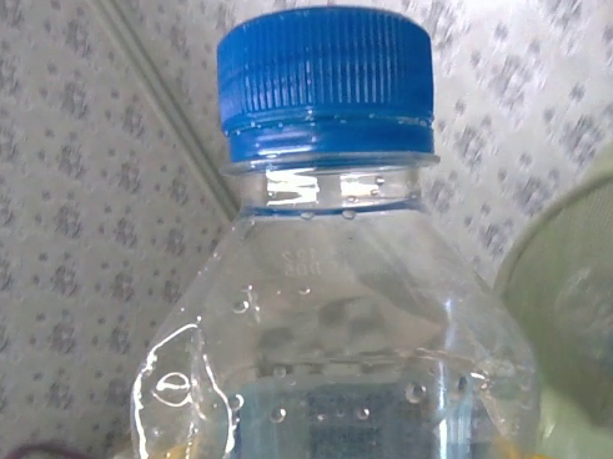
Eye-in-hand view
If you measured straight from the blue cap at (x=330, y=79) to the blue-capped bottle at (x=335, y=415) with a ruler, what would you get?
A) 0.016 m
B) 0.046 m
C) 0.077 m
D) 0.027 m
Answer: B)
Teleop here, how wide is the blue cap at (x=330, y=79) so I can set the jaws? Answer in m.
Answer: 0.020 m
